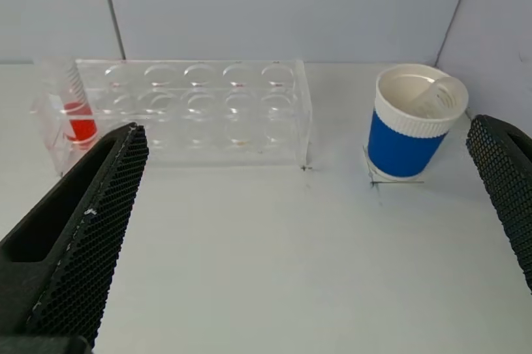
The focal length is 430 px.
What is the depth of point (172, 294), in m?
0.324
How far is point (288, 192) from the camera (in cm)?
39.7
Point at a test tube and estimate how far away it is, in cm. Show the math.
Location: (64, 83)
Edges: (55, 107), (85, 96)
Apparent span = sqrt((85 - 55)^2 + (107 - 96)^2) = 32 px
Actual span: about 2.5 cm
Distance = focal length * actual span / apparent span = 430 * 2.5 / 32 = 33.6 cm
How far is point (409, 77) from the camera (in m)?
0.390
